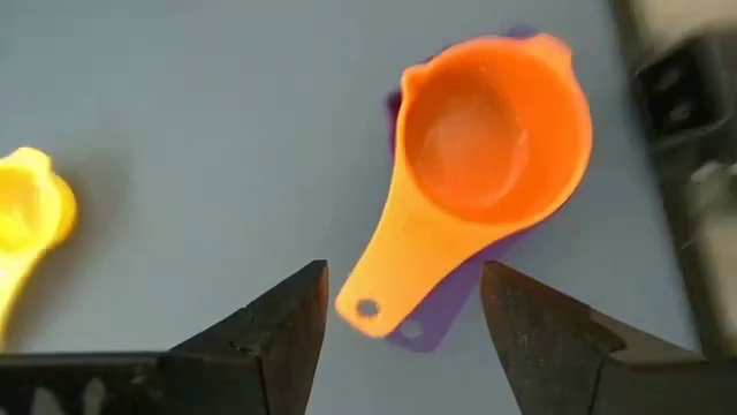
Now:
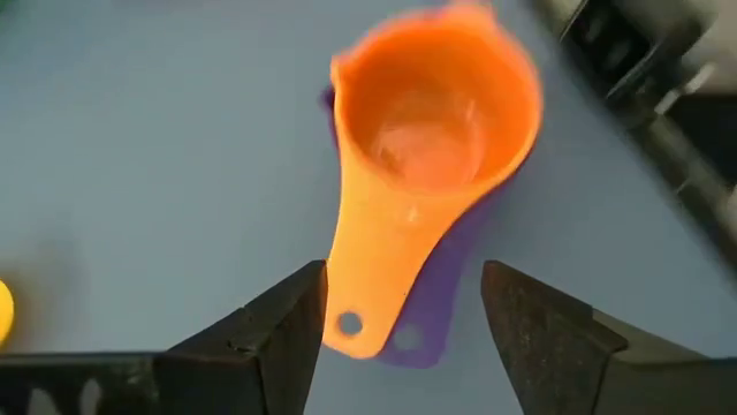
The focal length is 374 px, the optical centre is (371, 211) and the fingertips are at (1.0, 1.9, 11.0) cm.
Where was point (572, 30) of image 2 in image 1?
[650, 71]
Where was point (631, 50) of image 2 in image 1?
[692, 113]
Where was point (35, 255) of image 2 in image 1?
[91, 158]
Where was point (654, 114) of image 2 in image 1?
[688, 179]
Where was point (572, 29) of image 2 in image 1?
[650, 70]
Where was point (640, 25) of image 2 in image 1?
[714, 89]
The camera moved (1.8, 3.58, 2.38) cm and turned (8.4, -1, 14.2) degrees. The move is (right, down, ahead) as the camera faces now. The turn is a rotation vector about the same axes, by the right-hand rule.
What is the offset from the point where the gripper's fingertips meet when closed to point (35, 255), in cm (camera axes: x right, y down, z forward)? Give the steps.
In image 1: (91, 158)
Lens distortion: small
With the camera's turn undone = (91, 158) rotated by (-8.4, 1, -14.2) degrees = (102, 282)
Disparity in x = 102 - 35 = 67 px
Pixels from centre = 102 - 371 = -269 px
Depth = (focal length * move right - pixels from centre * move ahead) / disparity = (374 * 1.8 - (-269) * 2.38) / 67 = (673.2 - (-640.22)) / 67 = 1313.42 / 67 = 19.6 cm
Right of the camera: about -17.9 cm
Down from the camera: about 2.3 cm
From the fingertips = (right, down, depth) - fingertips = (-17.9, 2.3, 19.6) - (1.0, 1.9, 11.0) = (-18.9, 0.4, 8.6) cm
Between the fingers? no
